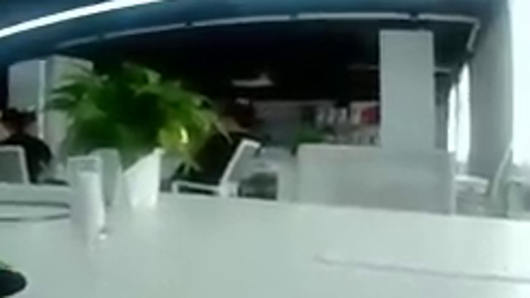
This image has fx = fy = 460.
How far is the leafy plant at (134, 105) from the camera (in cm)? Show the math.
Physical size ≈ 20.5 cm
Edges: (130, 62), (139, 159)
Size in the image = √((139 - 130)² + (159 - 62)²) = 97 px
Distance = focal length · physical size / size in the image = 460 · 20.5 / 97 = 97.2 cm
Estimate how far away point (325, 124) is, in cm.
502.9
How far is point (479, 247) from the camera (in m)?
0.62
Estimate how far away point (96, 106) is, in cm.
87.1
